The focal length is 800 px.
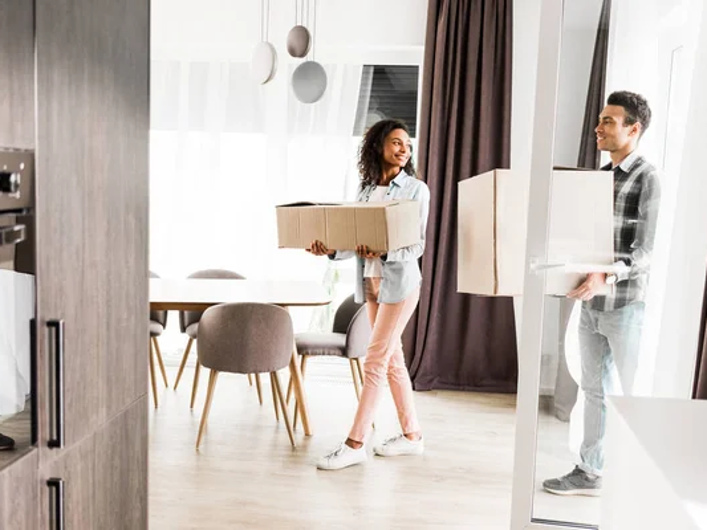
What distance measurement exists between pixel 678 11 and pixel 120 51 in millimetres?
1738

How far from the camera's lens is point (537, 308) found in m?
2.73

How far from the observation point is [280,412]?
14.2 ft

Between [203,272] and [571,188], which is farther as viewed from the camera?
[203,272]

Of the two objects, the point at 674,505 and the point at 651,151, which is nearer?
the point at 674,505

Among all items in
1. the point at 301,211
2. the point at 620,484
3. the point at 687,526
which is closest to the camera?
the point at 687,526

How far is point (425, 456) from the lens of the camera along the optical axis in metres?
3.73

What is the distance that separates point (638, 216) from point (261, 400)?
8.42ft

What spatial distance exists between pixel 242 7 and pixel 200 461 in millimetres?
3041

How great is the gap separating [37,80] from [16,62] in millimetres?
81

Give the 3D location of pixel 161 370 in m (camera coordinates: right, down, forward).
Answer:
(-1.17, 0.64, 4.86)

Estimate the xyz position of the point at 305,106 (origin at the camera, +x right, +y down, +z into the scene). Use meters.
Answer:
(-0.32, -1.05, 5.29)

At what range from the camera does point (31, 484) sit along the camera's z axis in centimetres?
155

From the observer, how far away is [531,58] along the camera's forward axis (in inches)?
191

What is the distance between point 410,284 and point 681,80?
1.43m

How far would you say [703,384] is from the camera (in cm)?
240

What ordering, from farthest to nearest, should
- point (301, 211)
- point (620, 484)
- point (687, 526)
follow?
point (301, 211) > point (620, 484) > point (687, 526)

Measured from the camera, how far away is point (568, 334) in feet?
8.96

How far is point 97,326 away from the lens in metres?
1.82

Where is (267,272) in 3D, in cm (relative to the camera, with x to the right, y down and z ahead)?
(-59, 5, 542)

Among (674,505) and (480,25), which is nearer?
(674,505)

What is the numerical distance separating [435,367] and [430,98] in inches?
67.2

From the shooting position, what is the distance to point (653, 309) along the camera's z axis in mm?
2643
